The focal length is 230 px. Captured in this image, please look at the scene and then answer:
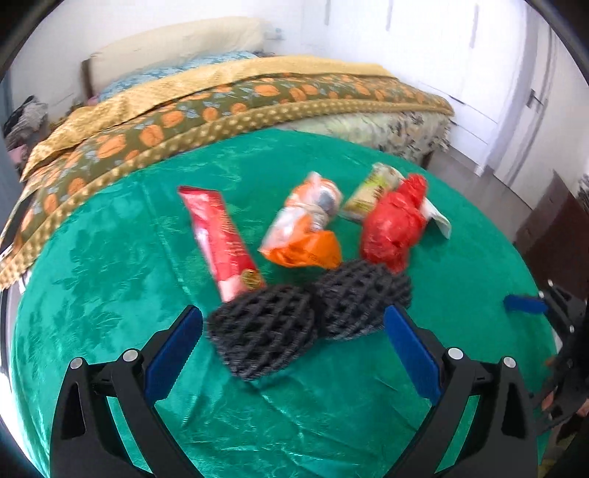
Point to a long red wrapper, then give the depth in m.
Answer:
[221, 239], 0.150 m

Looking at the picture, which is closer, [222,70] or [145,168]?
[145,168]

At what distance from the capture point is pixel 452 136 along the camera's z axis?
1.398 meters

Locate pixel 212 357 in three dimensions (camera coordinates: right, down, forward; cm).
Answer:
(-5.2, 7.0, 12.4)

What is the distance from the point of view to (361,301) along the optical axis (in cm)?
11.6

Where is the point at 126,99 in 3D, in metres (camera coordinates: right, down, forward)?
(-0.514, -0.451, 0.433)

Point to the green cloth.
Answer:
(92, 265)

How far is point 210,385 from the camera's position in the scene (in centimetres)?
11.2

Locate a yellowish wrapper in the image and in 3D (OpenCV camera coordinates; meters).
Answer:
(372, 191), at (0.076, -0.053, 0.207)

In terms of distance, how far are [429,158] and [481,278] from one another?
1283 mm

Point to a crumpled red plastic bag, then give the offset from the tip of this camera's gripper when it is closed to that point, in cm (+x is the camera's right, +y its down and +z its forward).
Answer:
[394,228], offset (7.5, -4.8, 2.7)

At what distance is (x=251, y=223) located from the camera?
0.199 metres

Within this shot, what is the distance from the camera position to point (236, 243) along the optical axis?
0.491 feet

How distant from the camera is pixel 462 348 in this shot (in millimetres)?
130

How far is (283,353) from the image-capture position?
0.336 feet

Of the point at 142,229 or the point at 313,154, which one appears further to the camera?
the point at 313,154

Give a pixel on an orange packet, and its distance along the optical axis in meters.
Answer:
(306,228), 0.139 meters

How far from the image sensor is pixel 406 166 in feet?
0.980

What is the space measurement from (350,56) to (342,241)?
248.8cm

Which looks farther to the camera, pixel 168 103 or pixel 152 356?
pixel 168 103

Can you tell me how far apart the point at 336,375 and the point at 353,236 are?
0.396 feet

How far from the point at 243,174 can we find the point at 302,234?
14.8 cm
